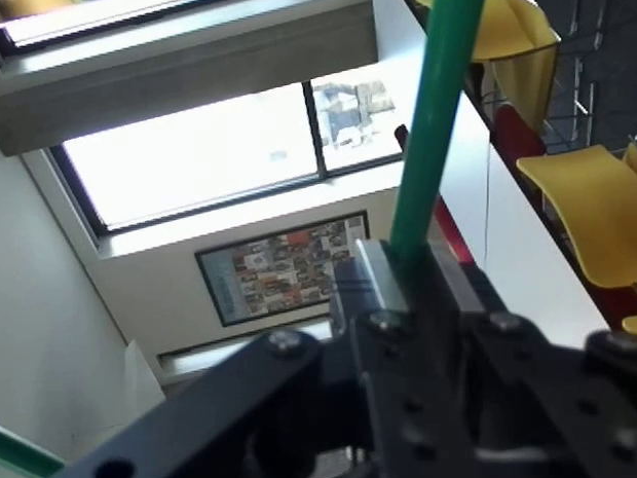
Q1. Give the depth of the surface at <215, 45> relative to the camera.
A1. Depth: 3.901 metres.

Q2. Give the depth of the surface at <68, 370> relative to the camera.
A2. Depth: 4.039 metres.

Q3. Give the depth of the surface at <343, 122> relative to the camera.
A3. Depth: 4.654 metres.

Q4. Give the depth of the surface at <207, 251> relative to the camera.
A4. Depth: 4.969 metres.

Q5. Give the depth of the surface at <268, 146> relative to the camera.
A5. Depth: 4.680 metres.

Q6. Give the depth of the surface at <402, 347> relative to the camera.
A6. Depth: 0.114 metres.

